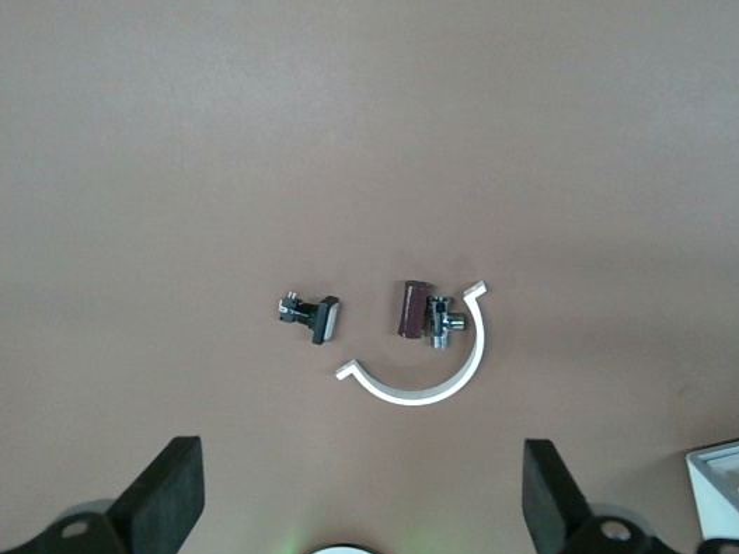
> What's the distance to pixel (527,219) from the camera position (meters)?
approximately 0.592 meters
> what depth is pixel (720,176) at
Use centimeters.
approximately 56.2 centimeters
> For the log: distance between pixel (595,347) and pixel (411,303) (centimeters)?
approximately 22.1 centimeters
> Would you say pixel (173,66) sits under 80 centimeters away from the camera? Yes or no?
yes
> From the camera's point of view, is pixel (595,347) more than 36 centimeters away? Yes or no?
yes
